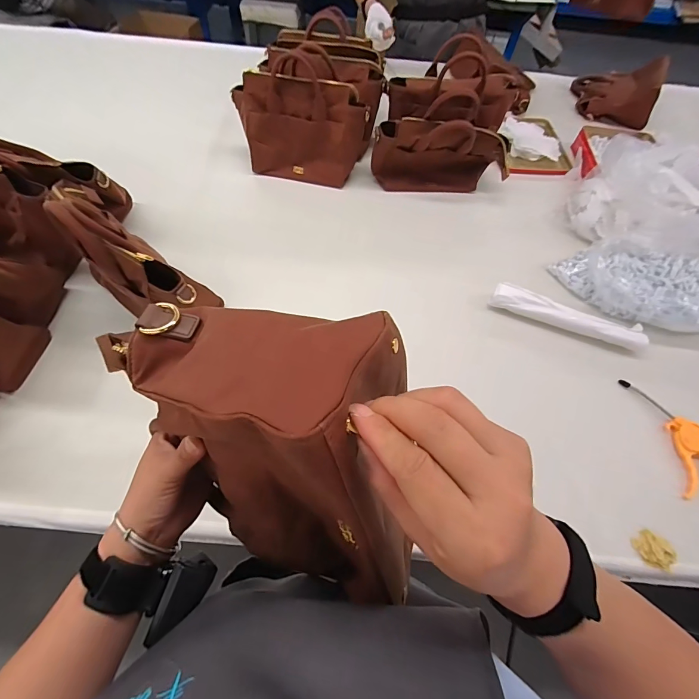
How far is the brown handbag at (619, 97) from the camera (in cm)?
111.9
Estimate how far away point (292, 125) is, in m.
0.775
